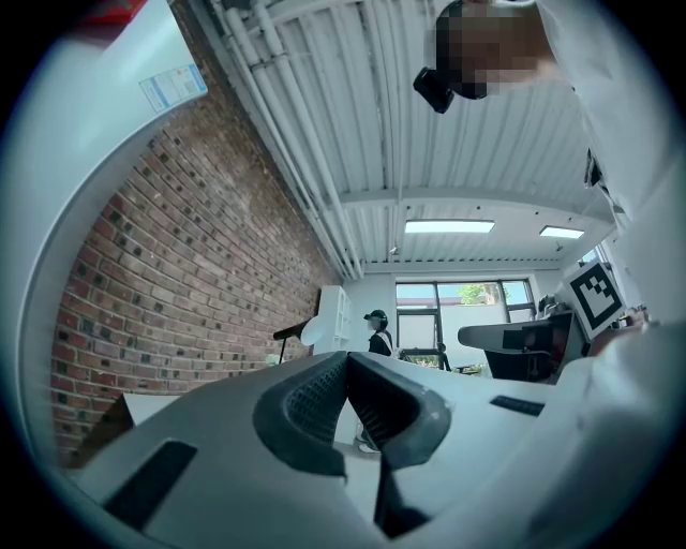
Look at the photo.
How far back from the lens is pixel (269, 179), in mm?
Around 1195 millimetres
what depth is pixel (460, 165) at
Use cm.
Around 138.3 centimetres
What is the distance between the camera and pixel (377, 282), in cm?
Around 341.2 centimetres
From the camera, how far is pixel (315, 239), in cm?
Around 217.8 centimetres
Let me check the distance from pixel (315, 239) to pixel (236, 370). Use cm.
Around 175.1 centimetres
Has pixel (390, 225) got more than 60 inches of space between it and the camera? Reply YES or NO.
YES
